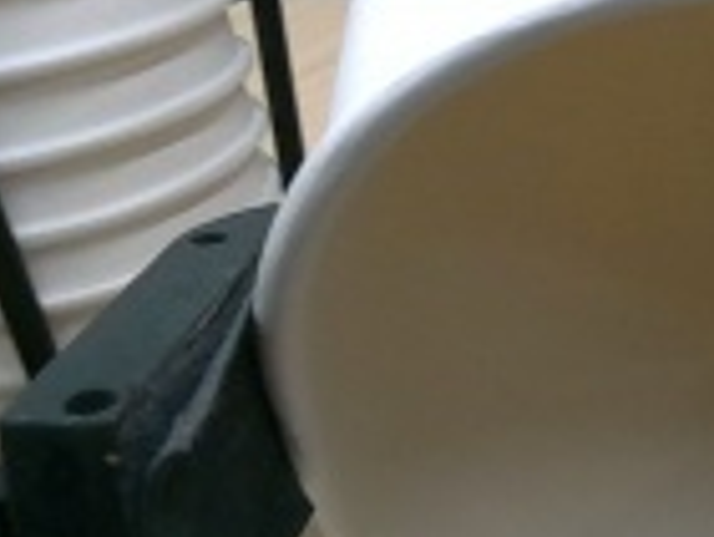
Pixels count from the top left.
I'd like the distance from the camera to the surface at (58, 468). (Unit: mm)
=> The camera is 71 mm from the surface at (58, 468).
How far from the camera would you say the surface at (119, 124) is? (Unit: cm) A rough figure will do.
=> About 20 cm from the camera.
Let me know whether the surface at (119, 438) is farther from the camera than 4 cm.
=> yep
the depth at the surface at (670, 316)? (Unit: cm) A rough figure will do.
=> Depth: 8 cm.
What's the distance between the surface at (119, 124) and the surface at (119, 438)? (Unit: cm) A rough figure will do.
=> About 14 cm, straight-line.
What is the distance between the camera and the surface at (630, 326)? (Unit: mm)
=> Maybe 77 mm.
